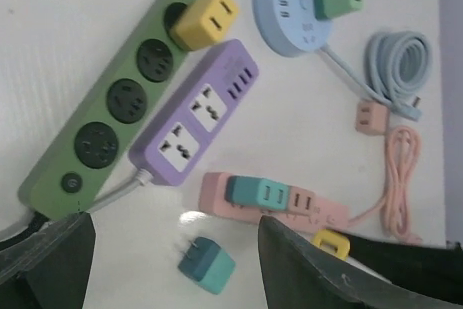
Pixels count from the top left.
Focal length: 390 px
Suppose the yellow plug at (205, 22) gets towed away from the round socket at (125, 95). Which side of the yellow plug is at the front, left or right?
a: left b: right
b

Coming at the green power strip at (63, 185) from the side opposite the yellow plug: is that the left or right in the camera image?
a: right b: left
b

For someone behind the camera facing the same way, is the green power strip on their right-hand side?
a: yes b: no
b

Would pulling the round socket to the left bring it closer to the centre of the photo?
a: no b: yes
a

